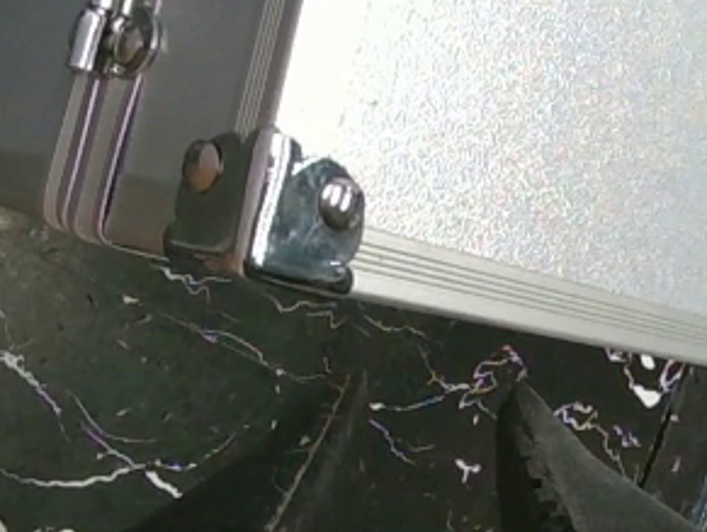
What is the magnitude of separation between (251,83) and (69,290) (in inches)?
6.64

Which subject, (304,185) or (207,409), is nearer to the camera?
(304,185)

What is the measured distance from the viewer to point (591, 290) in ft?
0.471

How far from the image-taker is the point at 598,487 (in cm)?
9.7

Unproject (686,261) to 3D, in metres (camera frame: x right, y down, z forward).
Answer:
(0.058, -0.001, 0.161)

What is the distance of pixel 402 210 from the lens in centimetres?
11.6

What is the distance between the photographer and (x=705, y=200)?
16.2cm

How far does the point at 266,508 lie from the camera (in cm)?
9.3

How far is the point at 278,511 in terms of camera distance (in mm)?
92

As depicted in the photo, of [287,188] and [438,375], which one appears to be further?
[438,375]

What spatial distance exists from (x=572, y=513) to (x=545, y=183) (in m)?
0.057

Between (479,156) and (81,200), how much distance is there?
5.4cm

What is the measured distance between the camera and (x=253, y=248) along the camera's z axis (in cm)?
10.4

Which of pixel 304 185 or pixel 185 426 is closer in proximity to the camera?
pixel 304 185

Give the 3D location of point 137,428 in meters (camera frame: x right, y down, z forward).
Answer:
(-0.062, 0.047, 0.281)

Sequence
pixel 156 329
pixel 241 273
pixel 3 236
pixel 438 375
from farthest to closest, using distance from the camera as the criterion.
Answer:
pixel 438 375 > pixel 156 329 > pixel 3 236 > pixel 241 273

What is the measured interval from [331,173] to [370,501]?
0.846 ft

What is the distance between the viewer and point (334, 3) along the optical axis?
0.346ft

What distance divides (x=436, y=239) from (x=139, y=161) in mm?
39

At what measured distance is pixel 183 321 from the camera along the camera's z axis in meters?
0.285

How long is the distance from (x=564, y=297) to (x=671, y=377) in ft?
1.171

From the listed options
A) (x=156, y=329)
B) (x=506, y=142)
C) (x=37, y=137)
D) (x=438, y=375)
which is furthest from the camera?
(x=438, y=375)

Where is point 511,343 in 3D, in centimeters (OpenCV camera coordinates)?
(6.4, 3.2, 38.3)
